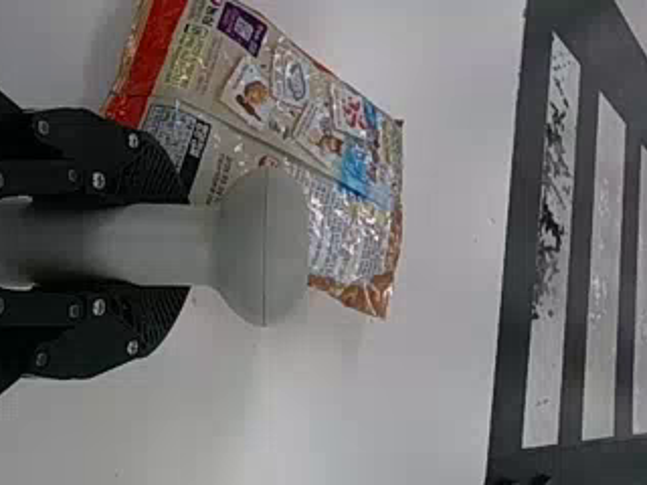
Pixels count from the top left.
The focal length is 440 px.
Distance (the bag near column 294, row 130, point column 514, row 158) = 2.10 metres
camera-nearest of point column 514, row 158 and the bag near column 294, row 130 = the bag near column 294, row 130
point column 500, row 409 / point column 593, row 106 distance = 2.09 metres
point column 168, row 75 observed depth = 0.23 metres
